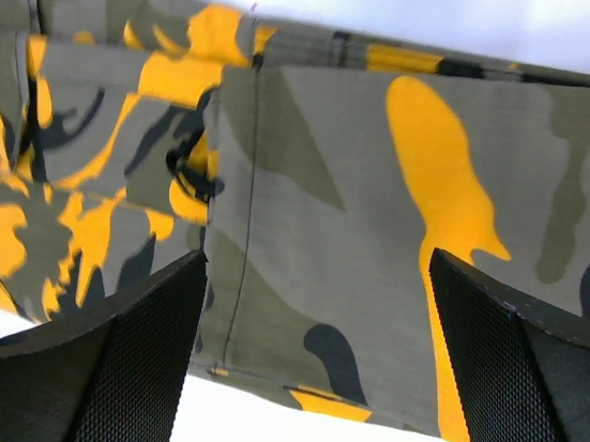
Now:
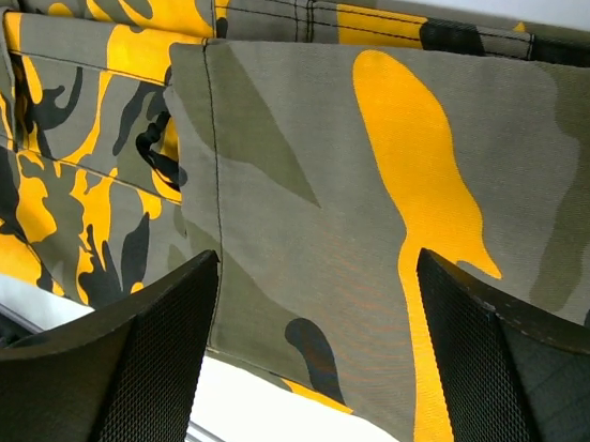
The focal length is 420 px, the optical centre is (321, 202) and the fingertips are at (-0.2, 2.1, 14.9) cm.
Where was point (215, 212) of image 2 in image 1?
[246, 221]
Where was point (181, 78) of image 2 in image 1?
[230, 96]
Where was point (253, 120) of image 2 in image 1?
[292, 134]
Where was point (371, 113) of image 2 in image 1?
[399, 128]
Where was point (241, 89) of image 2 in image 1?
[285, 107]
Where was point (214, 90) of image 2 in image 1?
[261, 107]
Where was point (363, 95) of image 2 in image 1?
[394, 113]
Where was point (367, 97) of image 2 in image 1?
[398, 115]
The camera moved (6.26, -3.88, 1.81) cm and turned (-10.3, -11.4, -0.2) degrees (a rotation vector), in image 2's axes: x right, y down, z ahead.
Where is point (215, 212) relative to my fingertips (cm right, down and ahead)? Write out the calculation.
Match in image 1: (246, 221)
Lens distortion: small
Without the rotation = (246, 221) rotated by (10.3, 11.4, 0.2) degrees = (330, 145)
Shift in x = 330 - 215 = 115 px
Pixels from centre = 330 - 321 = 9 px
Depth = (focal length * move right - pixels from centre * move ahead) / shift = (420 * 6.26 - 9 * 1.81) / 115 = (2629.2 - 16.29) / 115 = 2612.91 / 115 = 22.7 cm
Right of the camera = (x - centre x) * depth / focal length = (215 - 321) * 22.7 / 420 = -5.7 cm
Down from the camera = (y - centre y) * depth / focal length = (212 - 202) * 22.7 / 420 = 0.5 cm
Offset = (right, down, depth) - fingertips = (-5.7, 0.5, 22.7) - (-0.2, 2.1, 14.9) = (-5.5, -1.6, 7.8) cm
Between the fingers? no
